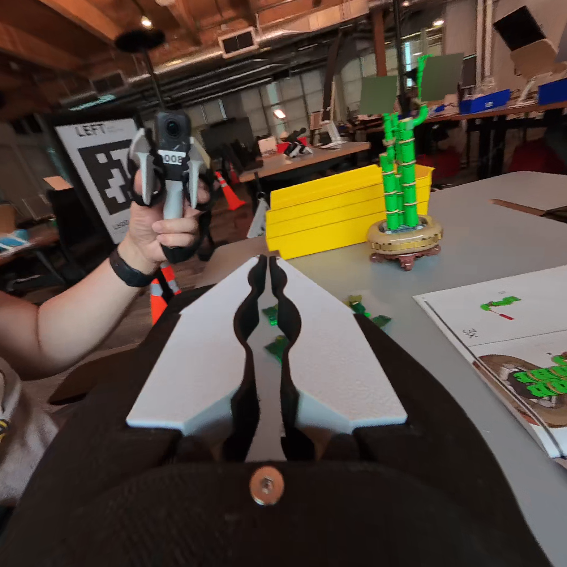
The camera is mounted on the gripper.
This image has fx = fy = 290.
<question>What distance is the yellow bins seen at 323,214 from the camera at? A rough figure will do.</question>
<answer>~51 centimetres.</answer>
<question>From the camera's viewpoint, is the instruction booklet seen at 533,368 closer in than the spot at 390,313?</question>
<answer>Yes.</answer>
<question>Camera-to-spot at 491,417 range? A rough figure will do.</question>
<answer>~20 centimetres.</answer>
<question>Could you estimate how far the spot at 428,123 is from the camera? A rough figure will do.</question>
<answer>~316 centimetres.</answer>
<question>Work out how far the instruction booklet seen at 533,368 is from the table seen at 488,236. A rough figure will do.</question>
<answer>~28 centimetres.</answer>
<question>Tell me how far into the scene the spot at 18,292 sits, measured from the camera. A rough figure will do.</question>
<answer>~262 centimetres.</answer>
